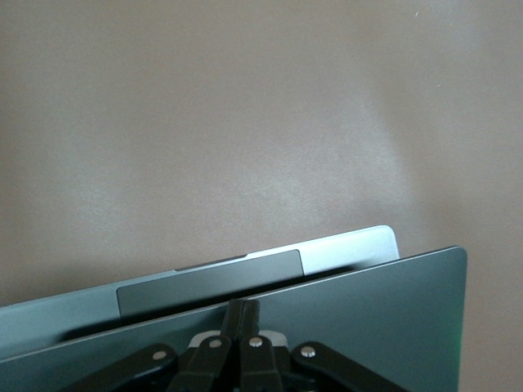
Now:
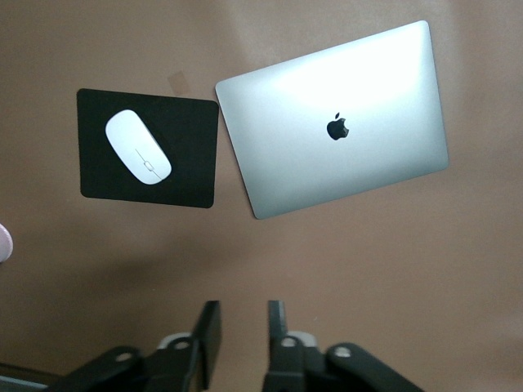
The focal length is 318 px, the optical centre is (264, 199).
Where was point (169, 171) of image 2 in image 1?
out of view
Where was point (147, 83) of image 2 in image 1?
out of view
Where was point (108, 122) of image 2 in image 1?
out of view
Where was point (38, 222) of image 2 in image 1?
out of view
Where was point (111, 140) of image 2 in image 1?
out of view
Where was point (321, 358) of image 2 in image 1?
on the gripper
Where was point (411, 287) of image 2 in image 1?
out of view
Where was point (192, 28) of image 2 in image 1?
out of view
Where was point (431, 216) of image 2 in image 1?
out of view
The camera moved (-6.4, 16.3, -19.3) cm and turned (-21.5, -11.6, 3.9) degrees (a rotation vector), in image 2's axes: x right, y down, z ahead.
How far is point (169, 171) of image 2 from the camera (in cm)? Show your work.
Same point in image 1: out of view, so can't triangulate
Depth: about 47.0 cm
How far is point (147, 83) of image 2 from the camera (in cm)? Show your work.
Same point in image 1: out of view, so can't triangulate
Depth: about 44.9 cm
